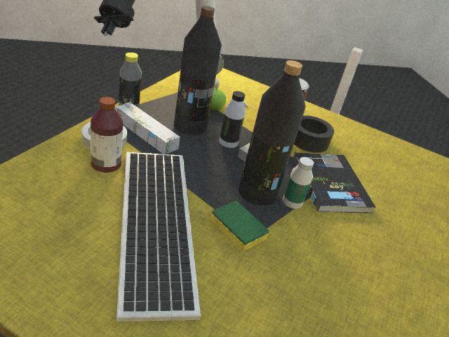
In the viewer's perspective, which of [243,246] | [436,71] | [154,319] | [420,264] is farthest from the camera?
[436,71]

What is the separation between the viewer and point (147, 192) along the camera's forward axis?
2.999 ft

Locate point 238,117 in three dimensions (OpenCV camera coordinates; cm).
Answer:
(3.3, -12.3, 108.0)

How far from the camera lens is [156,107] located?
1229 mm

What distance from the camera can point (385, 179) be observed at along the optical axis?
1142 millimetres

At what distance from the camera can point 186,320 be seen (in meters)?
0.71

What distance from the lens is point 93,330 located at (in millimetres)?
672

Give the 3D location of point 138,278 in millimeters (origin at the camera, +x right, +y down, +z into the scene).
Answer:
(-142, 182, 740)

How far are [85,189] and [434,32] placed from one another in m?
3.84

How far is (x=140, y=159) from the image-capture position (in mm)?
999

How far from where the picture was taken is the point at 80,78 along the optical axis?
290.0cm

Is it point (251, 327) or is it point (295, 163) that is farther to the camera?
point (295, 163)

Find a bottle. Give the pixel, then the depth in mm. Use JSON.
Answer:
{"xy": [233, 121], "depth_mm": 1085}

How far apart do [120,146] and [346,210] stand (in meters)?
0.52

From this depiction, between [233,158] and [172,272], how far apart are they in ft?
1.32

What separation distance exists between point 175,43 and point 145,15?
31.6cm

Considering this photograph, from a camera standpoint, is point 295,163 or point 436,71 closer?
point 295,163

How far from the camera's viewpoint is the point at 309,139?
3.817 ft
